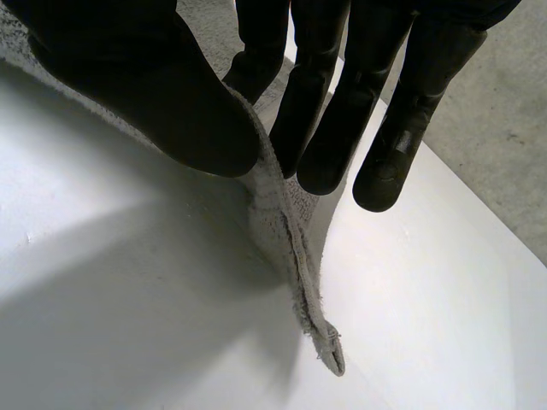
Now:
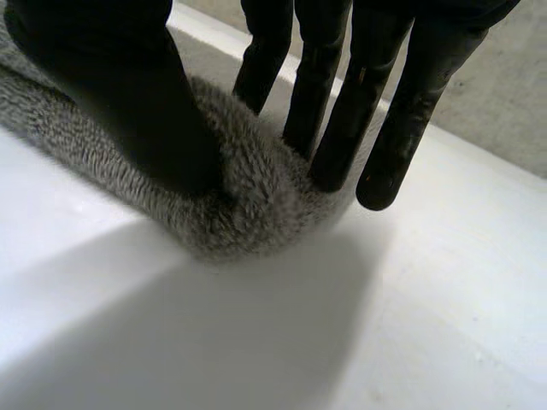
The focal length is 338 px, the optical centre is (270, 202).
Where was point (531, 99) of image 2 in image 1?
[465, 99]
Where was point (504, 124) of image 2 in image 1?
[438, 116]
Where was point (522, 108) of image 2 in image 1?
[456, 105]
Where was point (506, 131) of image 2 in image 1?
[438, 122]
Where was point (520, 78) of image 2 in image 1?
[462, 77]
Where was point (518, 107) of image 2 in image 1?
[453, 103]
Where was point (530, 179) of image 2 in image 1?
[439, 169]
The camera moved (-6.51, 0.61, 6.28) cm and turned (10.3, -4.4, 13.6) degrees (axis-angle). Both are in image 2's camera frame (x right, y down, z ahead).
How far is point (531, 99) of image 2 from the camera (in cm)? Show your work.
In image 1: (465, 99)
Lens distortion: small
Without the rotation = (465, 99) rotated by (-10.3, 4.4, -13.6) degrees = (467, 114)
Disparity in x = 467 - 531 = -64 px
Pixels from centre = 467 - 270 = 197 px
Depth = (focal length × move right - pixels from centre × move ahead) / disparity = (338 × (-6.51) - 197 × 6.28) / (-64) = (-2200.38 - 1237.16) / (-64) = -3437.54 / (-64) = 53.7 cm
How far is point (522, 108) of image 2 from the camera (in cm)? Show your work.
In image 1: (456, 105)
Lens distortion: small
Without the rotation = (456, 105) rotated by (-10.3, 4.4, -13.6) degrees = (460, 122)
Disparity in x = 460 - 522 = -62 px
Pixels from centre = 460 - 270 = 190 px
Depth = (focal length × move right - pixels from centre × move ahead) / disparity = (338 × (-6.51) - 190 × 6.28) / (-62) = (-2200.38 - 1193.2) / (-62) = -3393.58 / (-62) = 54.7 cm
